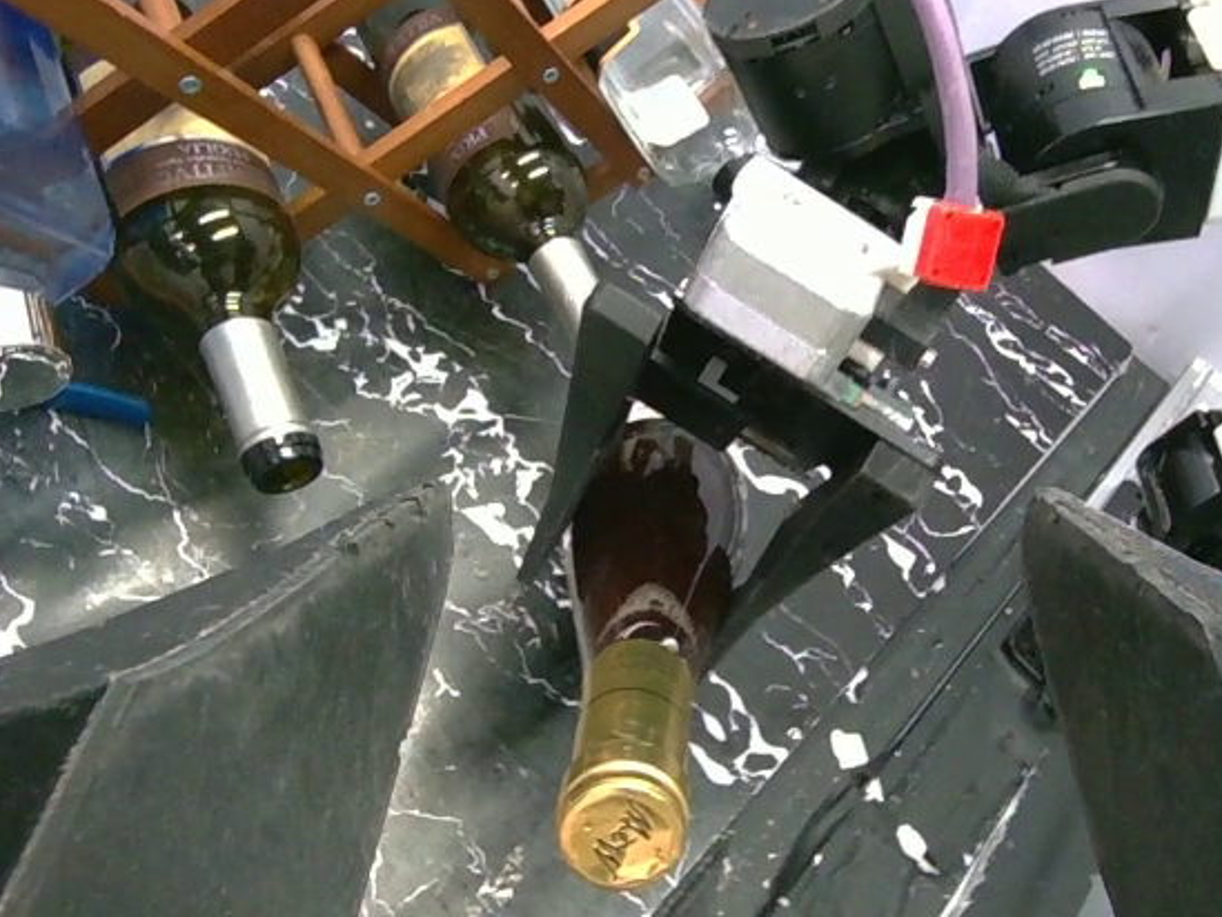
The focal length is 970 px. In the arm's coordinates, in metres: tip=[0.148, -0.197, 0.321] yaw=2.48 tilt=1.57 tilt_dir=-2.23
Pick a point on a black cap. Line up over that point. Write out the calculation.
Black cap: pixel (283, 461)
Where the gripper would land: (424, 913)
Error right in the picture ≈ -0.093 m
Error up in the picture ≈ 0.129 m
Picture right, in the arm's axes = (cos(yaw), sin(yaw)) = (cos(2.48), sin(2.48)) = (-0.789, 0.614)
Picture up, in the arm's axes = (-sin(yaw), cos(yaw)) = (-0.614, -0.789)
Move = error right * picture right + error up * picture up = -0.093 * (-0.789, 0.614) + 0.129 * (-0.614, -0.789) = (-0.006, -0.159) m
Target = tip + move = (0.148, -0.197) + (-0.006, -0.159) = (0.142, -0.356) m
Length of the move = sqrt((-0.006)^2 + (-0.159)^2) = 0.159 m
Lined up before moving (within 0.02 m)? 0.159 >= 0.02, so no
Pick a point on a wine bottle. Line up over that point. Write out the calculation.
Wine bottle: pixel (205, 228)
Where the gripper would land: (424, 913)
Error right in the picture ≈ -0.150 m
Error up in the picture ≈ 0.219 m
Picture right, in the arm's axes = (cos(yaw), sin(yaw)) = (cos(2.48), sin(2.48)) = (-0.789, 0.614)
Picture up, in the arm's axes = (-sin(yaw), cos(yaw)) = (-0.614, -0.789)
Move = error right * picture right + error up * picture up = -0.150 * (-0.789, 0.614) + 0.219 * (-0.614, -0.789) = (-0.016, -0.265) m
Target = tip + move = (0.148, -0.197) + (-0.016, -0.265) = (0.132, -0.462) m
Length of the move = sqrt((-0.016)^2 + (-0.265)^2) = 0.265 m
Lined up before moving (within 0.02 m)? 0.265 >= 0.02, so no
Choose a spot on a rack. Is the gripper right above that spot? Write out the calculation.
Rack: pixel (199, 61)
Where the gripper would land: (424, 913)
Error right in the picture ≈ -0.161 m
Error up in the picture ≈ 0.243 m
Picture right, in the arm's axes = (cos(yaw), sin(yaw)) = (cos(2.48), sin(2.48)) = (-0.789, 0.614)
Picture up, in the arm's axes = (-sin(yaw), cos(yaw)) = (-0.614, -0.789)
Move = error right * picture right + error up * picture up = -0.161 * (-0.789, 0.614) + 0.243 * (-0.614, -0.789) = (-0.022, -0.291) m
Target = tip + move = (0.148, -0.197) + (-0.022, -0.291) = (0.126, -0.488) m
Length of the move = sqrt((-0.022)^2 + (-0.291)^2) = 0.292 m
Lined up (within 0.02 m)? 0.292 >= 0.02, so no
